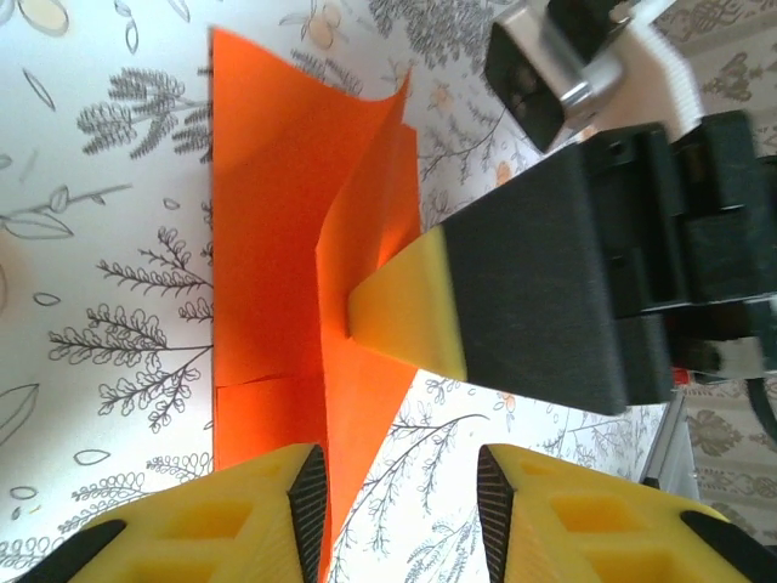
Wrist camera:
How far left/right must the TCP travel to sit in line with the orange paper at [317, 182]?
0.028 metres to the left
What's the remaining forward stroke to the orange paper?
0.096 metres
